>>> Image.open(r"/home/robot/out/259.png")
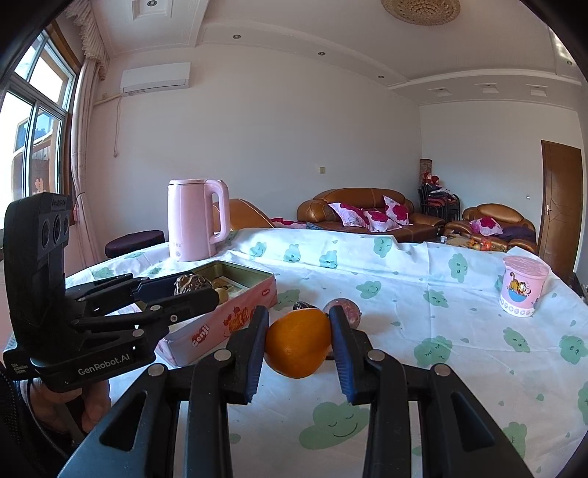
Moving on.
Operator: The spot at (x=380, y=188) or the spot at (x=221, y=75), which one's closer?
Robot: The spot at (x=221, y=75).
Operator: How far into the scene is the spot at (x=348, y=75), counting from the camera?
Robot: Approximately 2.65 metres.
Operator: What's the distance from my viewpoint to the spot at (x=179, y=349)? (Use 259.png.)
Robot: Approximately 0.21 metres.
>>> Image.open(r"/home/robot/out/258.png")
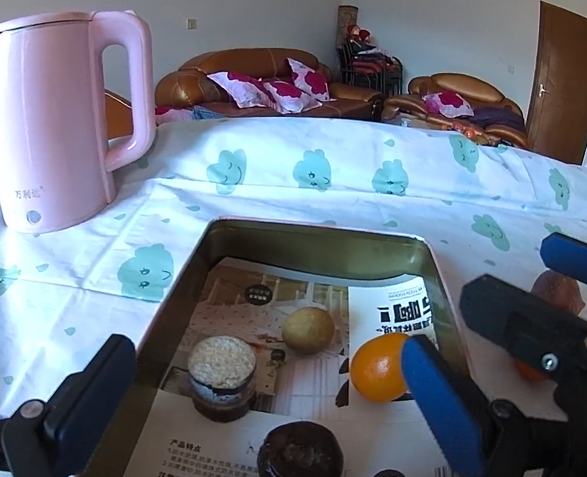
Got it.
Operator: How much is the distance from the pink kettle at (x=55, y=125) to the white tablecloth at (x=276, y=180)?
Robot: Approximately 0.24 metres.
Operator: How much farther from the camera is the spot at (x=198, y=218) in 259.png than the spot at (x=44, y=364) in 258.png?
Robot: 0.39 metres.
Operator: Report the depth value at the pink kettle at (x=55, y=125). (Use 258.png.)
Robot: Approximately 0.24 metres.
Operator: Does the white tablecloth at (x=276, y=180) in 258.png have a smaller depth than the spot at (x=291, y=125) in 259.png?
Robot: Yes.
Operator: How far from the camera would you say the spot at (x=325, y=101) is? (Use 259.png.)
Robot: Approximately 2.61 metres.
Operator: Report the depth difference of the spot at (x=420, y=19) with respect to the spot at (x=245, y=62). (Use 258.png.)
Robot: Approximately 0.81 metres.
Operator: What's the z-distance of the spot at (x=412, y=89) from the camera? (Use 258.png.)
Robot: Approximately 3.41 metres.
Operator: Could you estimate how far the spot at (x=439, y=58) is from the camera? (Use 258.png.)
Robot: Approximately 3.42 metres.
